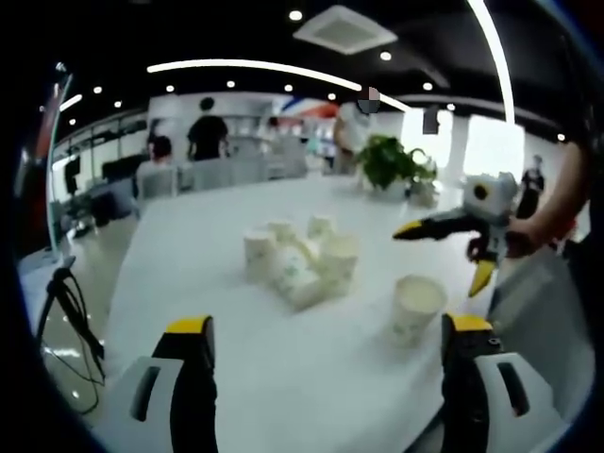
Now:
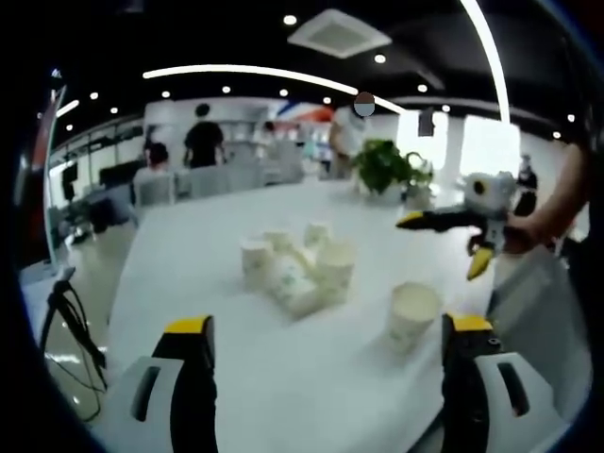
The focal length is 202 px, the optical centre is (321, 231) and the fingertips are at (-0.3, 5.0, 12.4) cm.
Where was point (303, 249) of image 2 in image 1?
[306, 240]
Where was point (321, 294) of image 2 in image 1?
[323, 286]
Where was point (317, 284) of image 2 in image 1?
[320, 275]
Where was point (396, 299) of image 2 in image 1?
[400, 292]
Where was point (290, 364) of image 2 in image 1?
[290, 357]
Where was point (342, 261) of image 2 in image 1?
[345, 253]
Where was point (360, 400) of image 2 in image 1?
[361, 395]
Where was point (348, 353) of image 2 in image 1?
[349, 346]
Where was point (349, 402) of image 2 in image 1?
[349, 397]
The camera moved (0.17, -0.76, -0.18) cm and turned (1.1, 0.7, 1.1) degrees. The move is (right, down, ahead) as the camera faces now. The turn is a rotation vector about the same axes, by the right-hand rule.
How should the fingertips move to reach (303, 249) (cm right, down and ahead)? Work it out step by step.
Same point in image 1: (306, 240)
Lens distortion: small
Corrected for the turn = (306, 240) rotated by (-1.1, -0.7, -1.1) degrees = (304, 244)
Disparity in y = 244 - 249 = -5 px, too small to triangulate
Estimated depth ≈ 35.5 cm
Right of the camera ≈ -3.3 cm
Down from the camera ≈ 3.1 cm
Offset = (right, down, depth) - fingertips = (-3.3, 3.1, 35.5) - (-0.3, 5.0, 12.4) = (-3.0, -1.9, 23.1) cm
If I closed now, would that point be between the fingertips? no
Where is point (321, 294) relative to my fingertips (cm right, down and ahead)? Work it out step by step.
Same point in image 1: (323, 286)
Lens distortion: small
Corrected for the turn = (323, 286) rotated by (-1.1, -0.7, -1.1) degrees = (322, 290)
Disparity in y = 290 - 294 = -4 px, too small to triangulate
Estimated depth ≈ 30.1 cm
Right of the camera ≈ -0.1 cm
Down from the camera ≈ 9.7 cm
Offset = (right, down, depth) - fingertips = (-0.1, 9.7, 30.1) - (-0.3, 5.0, 12.4) = (0.2, 4.7, 17.7) cm
If I closed now, would that point be between the fingertips? no
